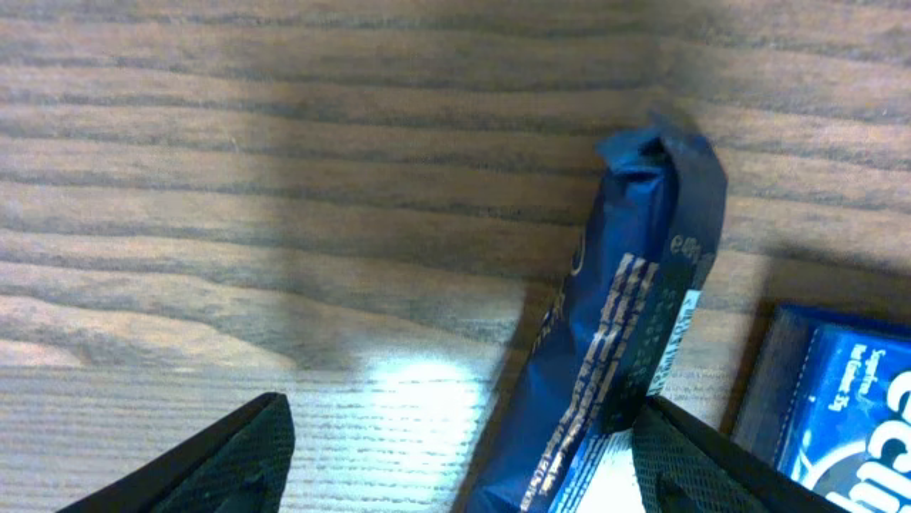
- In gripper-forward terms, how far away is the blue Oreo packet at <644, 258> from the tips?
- approx. 0.9 cm
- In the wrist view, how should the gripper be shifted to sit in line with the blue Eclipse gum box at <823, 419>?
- 7.7 cm right / 0.0 cm down
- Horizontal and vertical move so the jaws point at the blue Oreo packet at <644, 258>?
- 3.6 cm right / 3.3 cm up
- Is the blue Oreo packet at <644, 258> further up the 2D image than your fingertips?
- yes
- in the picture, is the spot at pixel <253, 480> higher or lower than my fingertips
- lower
